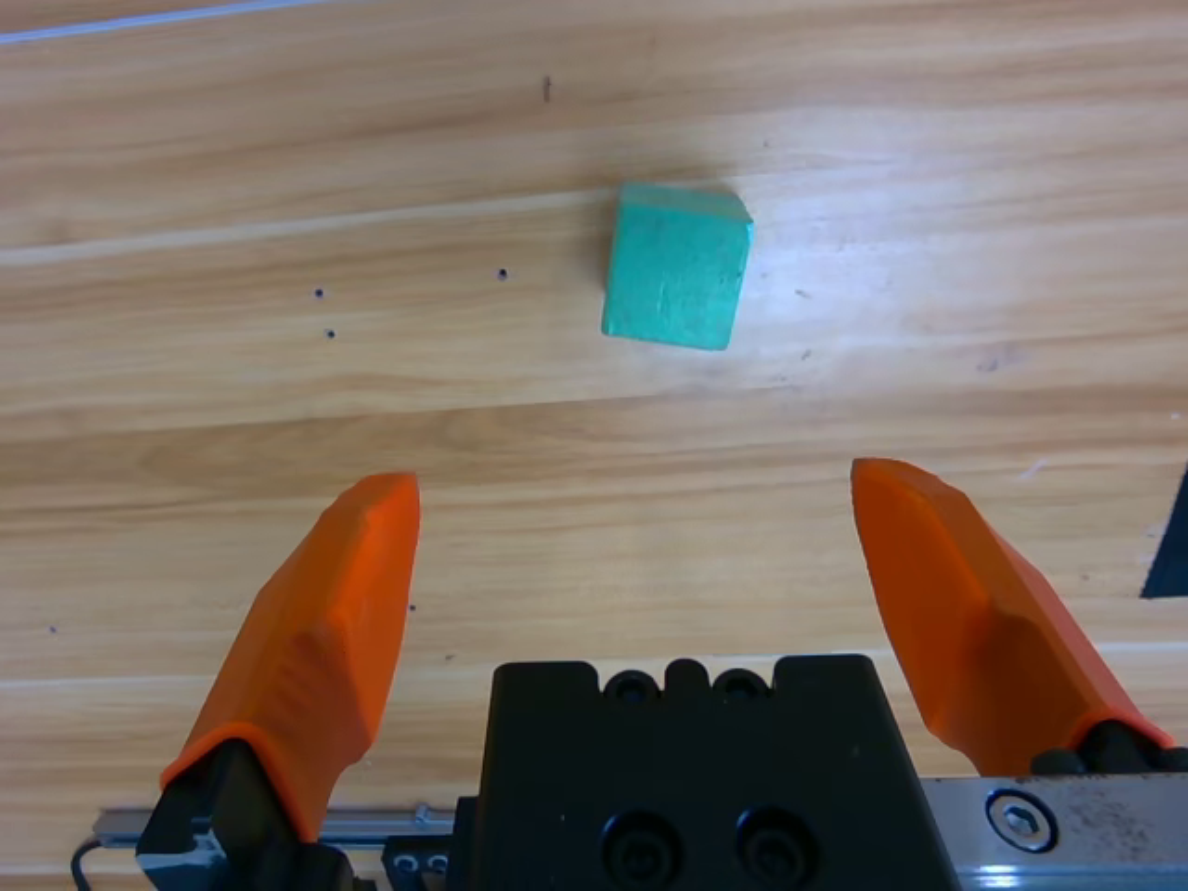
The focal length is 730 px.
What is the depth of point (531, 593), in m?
0.335
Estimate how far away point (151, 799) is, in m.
0.431
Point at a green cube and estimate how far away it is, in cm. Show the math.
Location: (682, 242)
Edge pixels: (668, 342), (689, 191)
Apparent span = sqrt((689 - 668)^2 + (342 - 191)^2) = 152 px
Physical span ≈ 4.7 cm
Distance from the camera = focal length * physical span / apparent span = 730 * 4.7 / 152 = 22.6 cm
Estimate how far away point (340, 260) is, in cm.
26.4
